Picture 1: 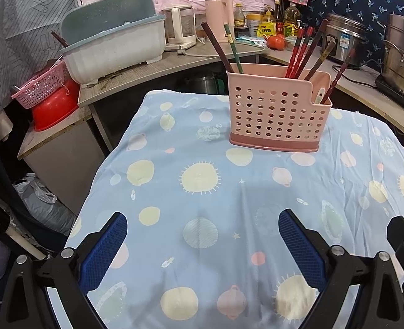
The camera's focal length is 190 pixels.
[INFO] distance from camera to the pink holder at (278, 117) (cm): 29.8
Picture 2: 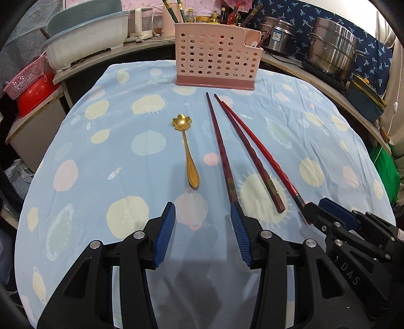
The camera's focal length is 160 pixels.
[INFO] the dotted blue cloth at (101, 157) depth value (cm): 17.3
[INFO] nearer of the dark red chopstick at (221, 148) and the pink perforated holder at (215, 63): dark red chopstick
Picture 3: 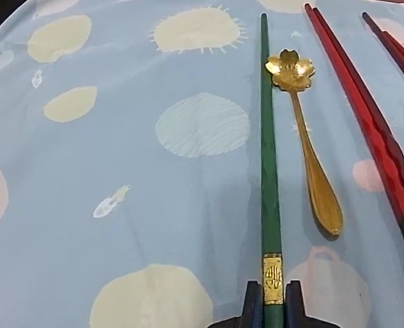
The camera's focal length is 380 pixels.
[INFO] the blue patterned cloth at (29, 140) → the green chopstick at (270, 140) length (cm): 13.0
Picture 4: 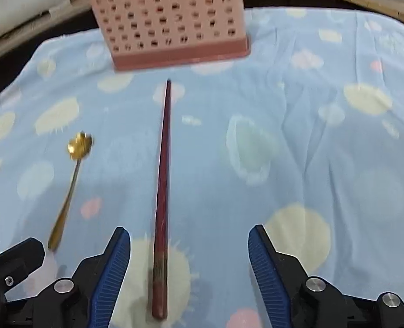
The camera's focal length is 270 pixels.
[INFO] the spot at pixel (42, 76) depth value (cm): 37.8
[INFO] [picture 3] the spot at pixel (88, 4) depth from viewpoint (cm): 30.8
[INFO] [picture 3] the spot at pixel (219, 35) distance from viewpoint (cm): 24.6
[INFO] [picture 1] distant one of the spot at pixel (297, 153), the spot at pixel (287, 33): spot at pixel (287, 33)
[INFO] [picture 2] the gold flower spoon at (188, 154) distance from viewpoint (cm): 18.7
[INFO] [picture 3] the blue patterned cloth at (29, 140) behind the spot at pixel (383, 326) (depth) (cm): 8.3
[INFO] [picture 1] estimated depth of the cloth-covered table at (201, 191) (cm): 29.9
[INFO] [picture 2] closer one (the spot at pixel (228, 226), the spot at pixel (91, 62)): spot at pixel (228, 226)
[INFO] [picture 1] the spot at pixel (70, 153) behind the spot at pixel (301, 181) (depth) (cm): 31.0
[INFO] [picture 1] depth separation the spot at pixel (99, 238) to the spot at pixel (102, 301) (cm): 10.5
